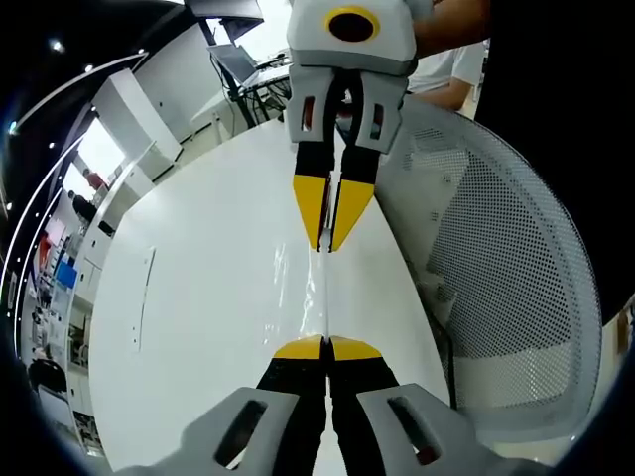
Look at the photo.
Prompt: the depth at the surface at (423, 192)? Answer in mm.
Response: It's roughly 263 mm from the lens.

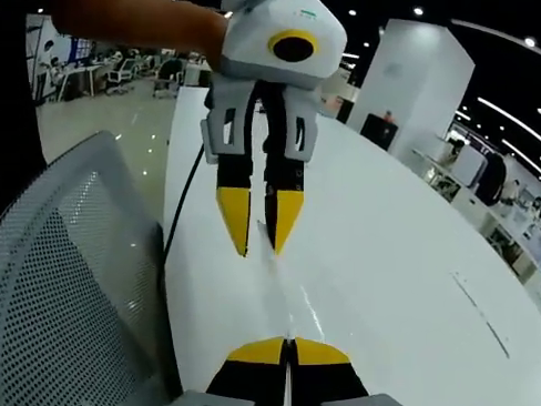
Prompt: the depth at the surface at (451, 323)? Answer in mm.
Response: It's roughly 292 mm from the lens.

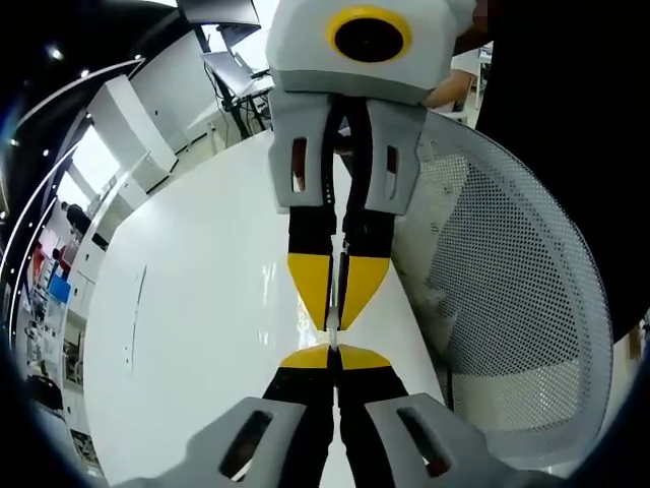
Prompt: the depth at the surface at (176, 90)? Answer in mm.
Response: It's roughly 2556 mm from the lens.

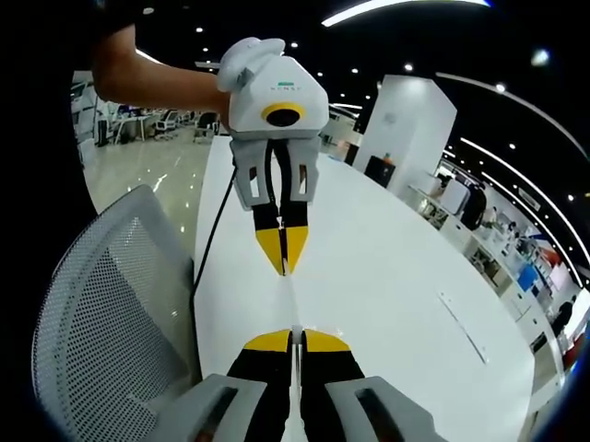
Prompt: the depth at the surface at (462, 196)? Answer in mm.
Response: It's roughly 1607 mm from the lens.

